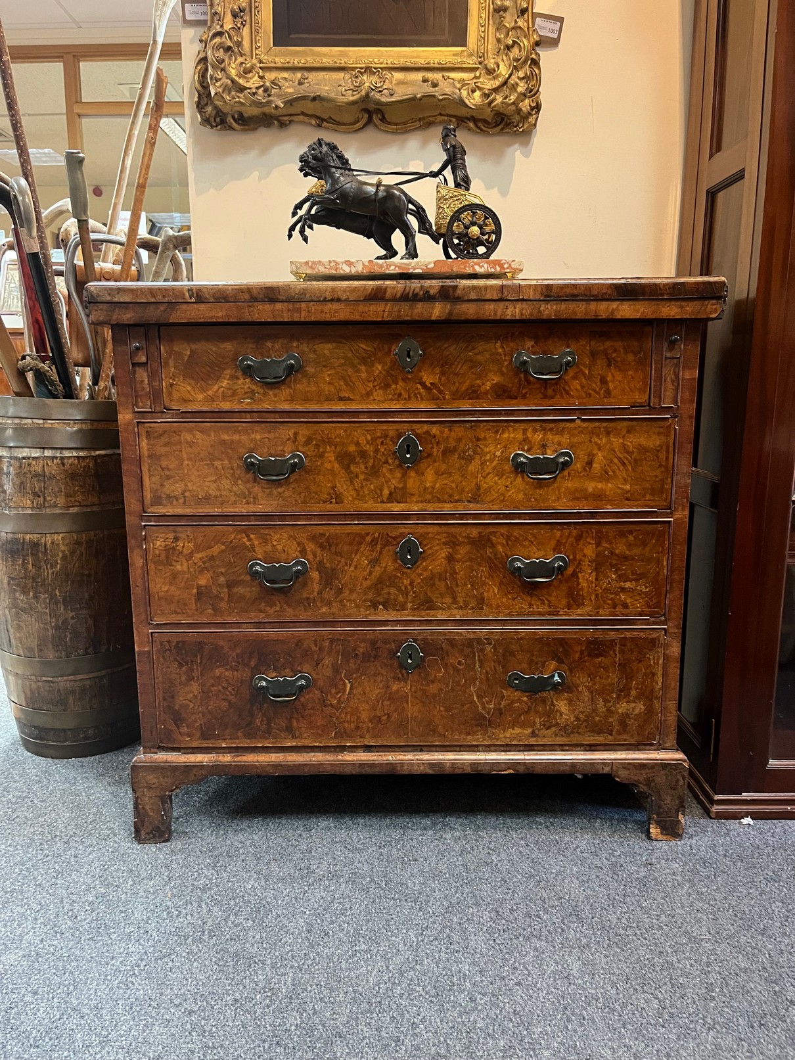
Does the charioteer figure seen at [454, 159] or the folding wooden top seen at [409, 298] sit farther from the camera? Answer in a sentence. When the charioteer figure seen at [454, 159] and the folding wooden top seen at [409, 298] are compared by camera distance, the farther is the charioteer figure.
Does the walnut chest of drawers seen at [406, 528] or the wooden cane seen at [135, 219] sit farther from the camera? Answer in a sentence. When the walnut chest of drawers seen at [406, 528] and the wooden cane seen at [135, 219] are compared by camera distance, the farther is the wooden cane.
Does the point at [462, 81] or the burr walnut drawer front seen at [406, 463] sit farther from the camera? Answer in a sentence. When the point at [462, 81] and the burr walnut drawer front seen at [406, 463] are compared by camera distance, the farther is the point at [462, 81].
Please tell me the depth of the bronze horse sculpture seen at [356, 202] as seen from the camera. Answer in a sentence. The z-distance from the camera to the bronze horse sculpture seen at [356, 202] is 1166 millimeters.
How much distance separates the camera from the point at [540, 331]? Answer in a sentence. The camera is separated from the point at [540, 331] by 1068 millimeters.
